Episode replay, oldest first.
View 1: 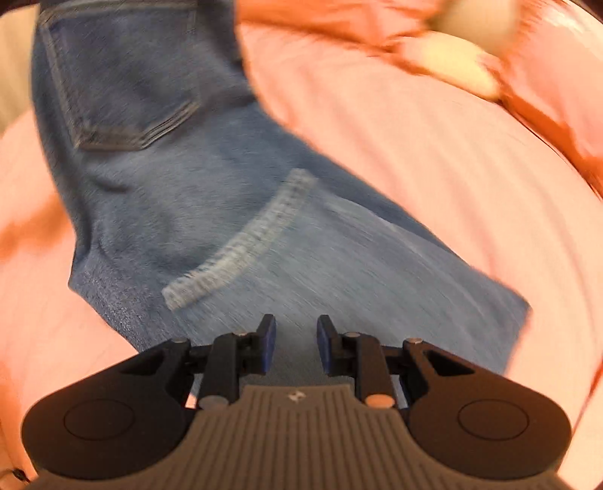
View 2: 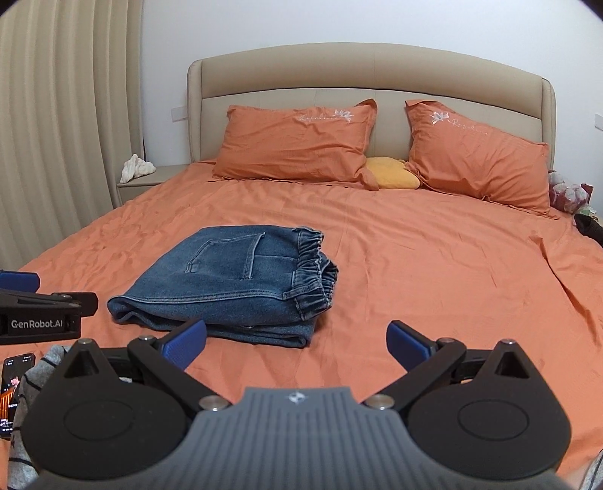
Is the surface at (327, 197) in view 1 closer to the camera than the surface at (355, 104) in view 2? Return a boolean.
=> True
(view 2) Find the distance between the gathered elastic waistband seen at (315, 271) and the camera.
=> 42.4 cm.
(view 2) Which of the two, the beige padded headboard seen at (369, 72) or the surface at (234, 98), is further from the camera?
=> The surface at (234, 98).
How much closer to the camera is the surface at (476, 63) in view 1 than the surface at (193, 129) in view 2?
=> 94.6 cm.
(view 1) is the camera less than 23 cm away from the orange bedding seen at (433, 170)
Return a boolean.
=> False
